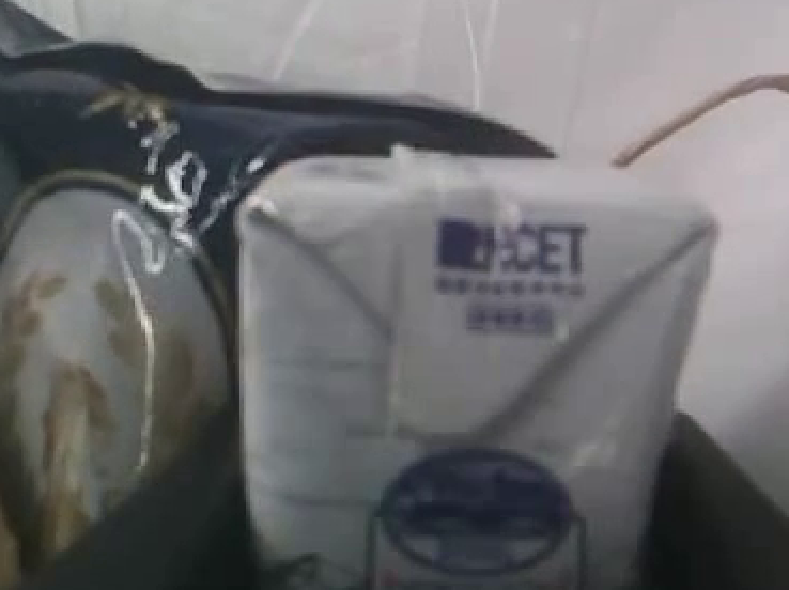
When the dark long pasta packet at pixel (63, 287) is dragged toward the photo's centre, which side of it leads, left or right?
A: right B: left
A
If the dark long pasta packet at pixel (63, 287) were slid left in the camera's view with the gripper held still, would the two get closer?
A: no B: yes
A
